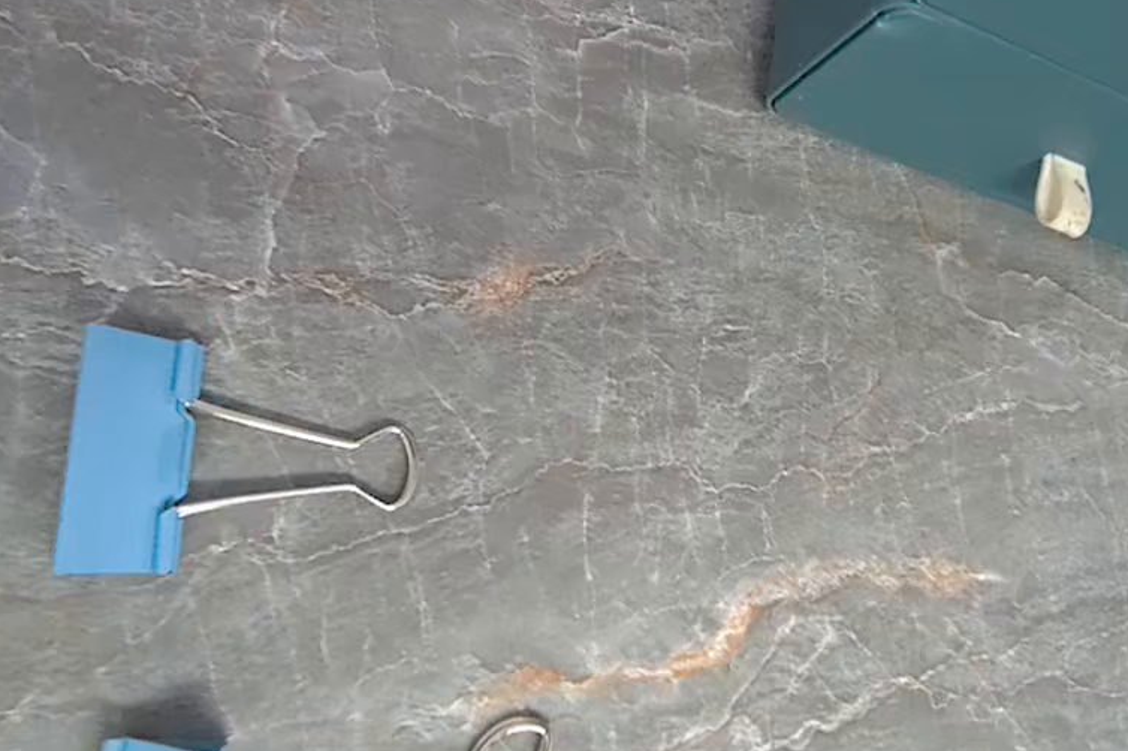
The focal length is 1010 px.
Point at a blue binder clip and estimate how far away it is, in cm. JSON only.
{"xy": [138, 392], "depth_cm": 23.0}
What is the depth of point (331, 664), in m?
0.25
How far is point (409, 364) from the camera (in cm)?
26.9
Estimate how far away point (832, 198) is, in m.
0.34
